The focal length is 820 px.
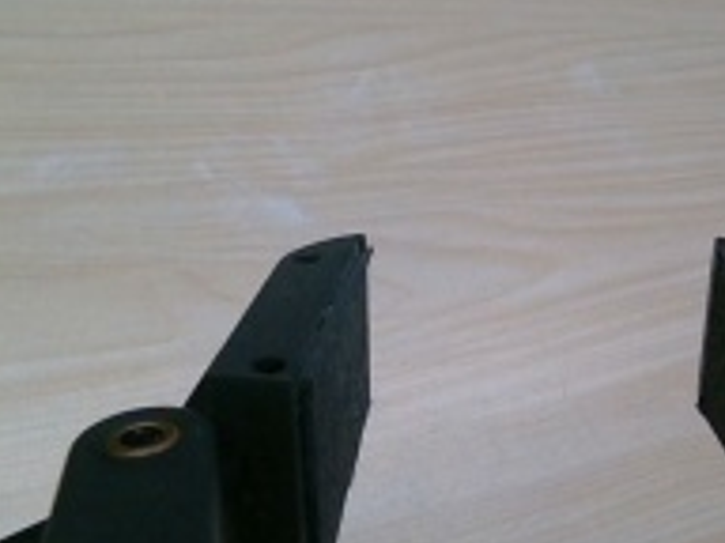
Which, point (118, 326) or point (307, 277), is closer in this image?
point (307, 277)

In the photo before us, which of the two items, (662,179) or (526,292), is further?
(662,179)

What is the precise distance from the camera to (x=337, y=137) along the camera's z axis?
30.1 centimetres

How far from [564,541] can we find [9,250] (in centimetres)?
17.1

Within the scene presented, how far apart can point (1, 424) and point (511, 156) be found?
195mm

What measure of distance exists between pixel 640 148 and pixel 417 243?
12.2cm

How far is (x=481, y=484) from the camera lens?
216 mm

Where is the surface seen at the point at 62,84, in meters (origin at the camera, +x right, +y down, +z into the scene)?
(-0.098, -0.062, 0.292)

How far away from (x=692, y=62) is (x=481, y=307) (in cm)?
21.6

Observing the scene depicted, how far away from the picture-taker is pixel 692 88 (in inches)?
14.69

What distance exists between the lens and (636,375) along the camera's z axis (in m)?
0.252

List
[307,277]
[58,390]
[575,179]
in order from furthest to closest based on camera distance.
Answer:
[575,179], [58,390], [307,277]

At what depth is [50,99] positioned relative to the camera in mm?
286

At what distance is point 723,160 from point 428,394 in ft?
0.632

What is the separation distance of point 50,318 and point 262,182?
81mm

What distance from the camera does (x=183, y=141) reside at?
0.284 m

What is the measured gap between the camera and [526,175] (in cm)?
30.7

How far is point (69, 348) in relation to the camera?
0.225 m

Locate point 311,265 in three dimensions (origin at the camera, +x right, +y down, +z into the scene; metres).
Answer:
(-0.006, -0.001, 0.108)

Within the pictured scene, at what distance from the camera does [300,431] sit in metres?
0.081

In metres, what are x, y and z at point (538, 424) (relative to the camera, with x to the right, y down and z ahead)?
(0.051, 0.045, 0.233)

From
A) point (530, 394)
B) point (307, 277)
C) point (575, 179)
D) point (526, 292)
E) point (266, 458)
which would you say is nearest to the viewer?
point (266, 458)

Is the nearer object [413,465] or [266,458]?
[266,458]
